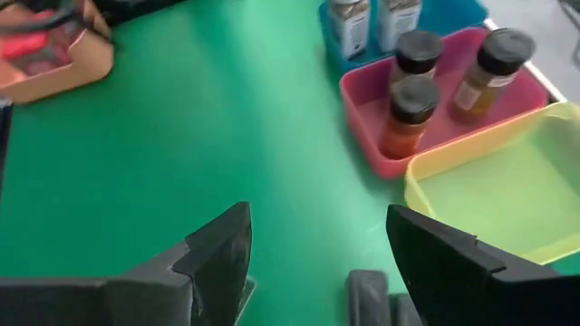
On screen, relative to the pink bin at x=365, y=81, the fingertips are lower.
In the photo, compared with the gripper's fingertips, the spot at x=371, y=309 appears lower.
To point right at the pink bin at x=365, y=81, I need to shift 7.8cm right and 2.4cm up.
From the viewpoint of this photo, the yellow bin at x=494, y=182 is 33.4cm away.
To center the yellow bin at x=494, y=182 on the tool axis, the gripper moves 21.8cm right and 8.0cm down.
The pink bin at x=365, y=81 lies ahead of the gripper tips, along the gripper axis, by 28.4cm.
